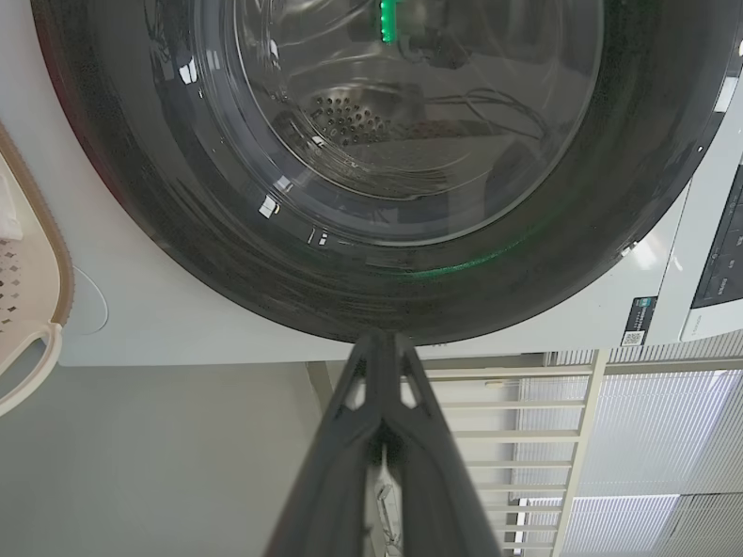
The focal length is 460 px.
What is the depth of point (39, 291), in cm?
42.1
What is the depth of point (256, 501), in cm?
116.0
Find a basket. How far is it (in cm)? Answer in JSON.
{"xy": [35, 249], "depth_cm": 41.8}
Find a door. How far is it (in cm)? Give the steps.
Pixel: (105, 126)
Edge pixels: (80, 142), (711, 142)
Size in the image = 711 − 80 = 631 px
True size ≈ 46.7 cm
Distance from the camera = focal length × true size ÷ size in the image = 460 × 46.7 ÷ 631 = 34.0 cm
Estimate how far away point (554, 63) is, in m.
0.342
